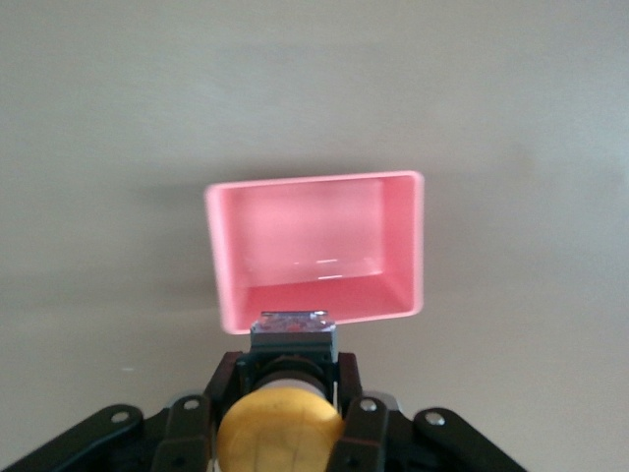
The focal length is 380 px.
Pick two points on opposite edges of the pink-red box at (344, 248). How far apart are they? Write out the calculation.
Real size ≈ 14.8 cm
Edges: (214, 260), (422, 242)
Size in pixels = √((422 − 214)² + (260 − 242)²) = 209 px
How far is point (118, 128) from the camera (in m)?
0.30
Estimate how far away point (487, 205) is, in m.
0.35
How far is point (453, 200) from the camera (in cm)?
34.7
